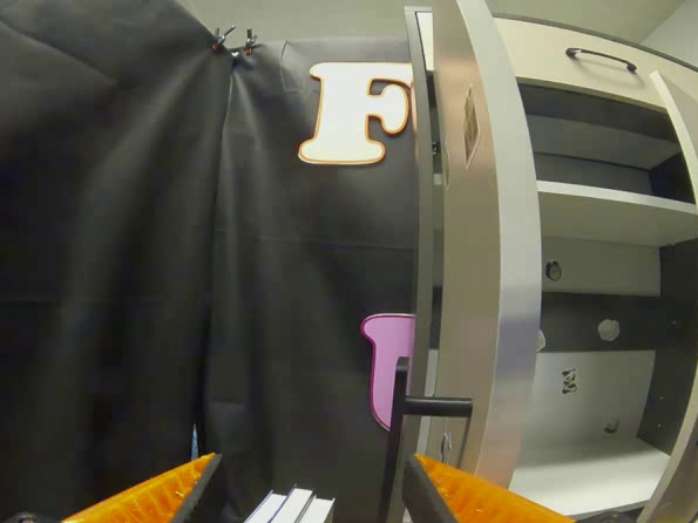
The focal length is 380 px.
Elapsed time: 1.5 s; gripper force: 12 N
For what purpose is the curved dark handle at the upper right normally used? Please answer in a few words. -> Pulling open a drawer or door
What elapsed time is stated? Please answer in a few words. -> 1.5 s
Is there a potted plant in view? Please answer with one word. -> No
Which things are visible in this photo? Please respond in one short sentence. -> The photo shows a cabinet with an open door, black fabric, a white letter F, a pink cut-out shape, clips and orange gripper fingers.
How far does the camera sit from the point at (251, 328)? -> around 65.9 centimeters
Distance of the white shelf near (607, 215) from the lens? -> around 42.9 centimeters
